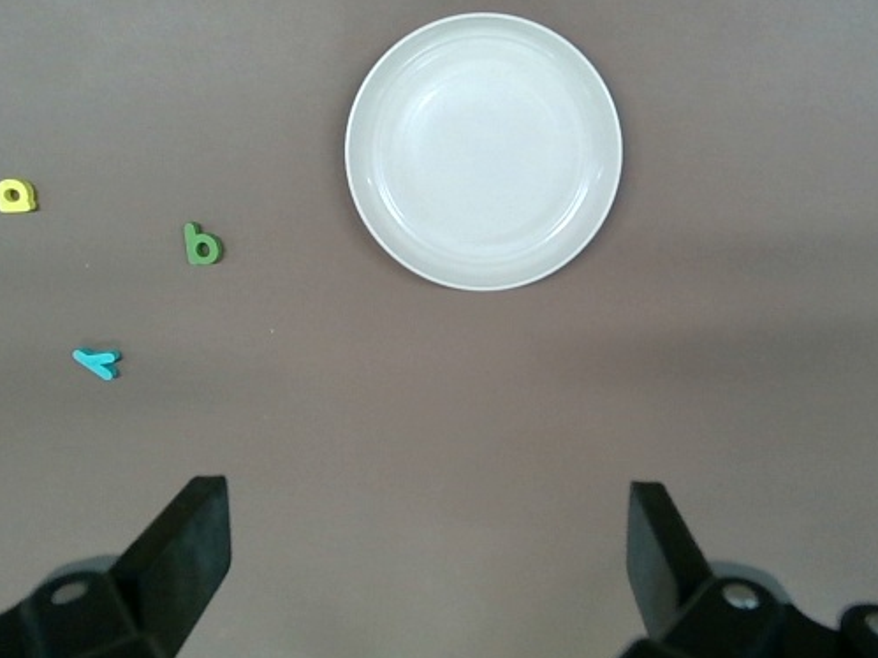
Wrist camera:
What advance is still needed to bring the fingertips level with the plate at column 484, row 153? About 35.6 cm along the axis.
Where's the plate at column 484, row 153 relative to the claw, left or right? Easy: right.
